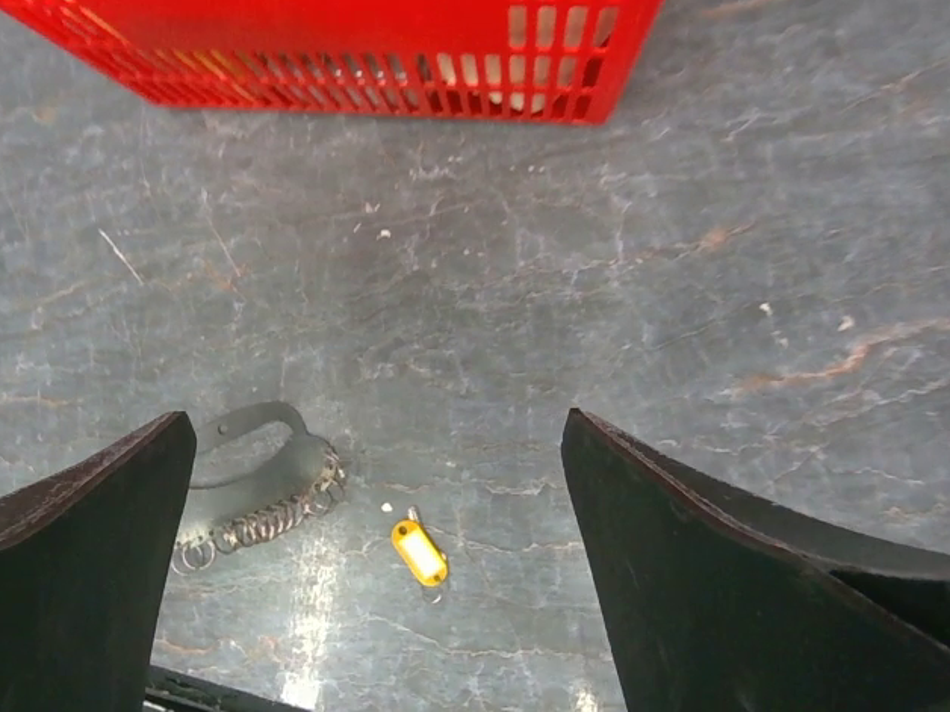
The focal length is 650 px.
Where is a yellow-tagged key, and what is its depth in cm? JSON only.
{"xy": [425, 560], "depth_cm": 44.8}
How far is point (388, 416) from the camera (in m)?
0.48
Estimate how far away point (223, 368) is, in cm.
51.3
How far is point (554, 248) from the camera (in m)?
0.47
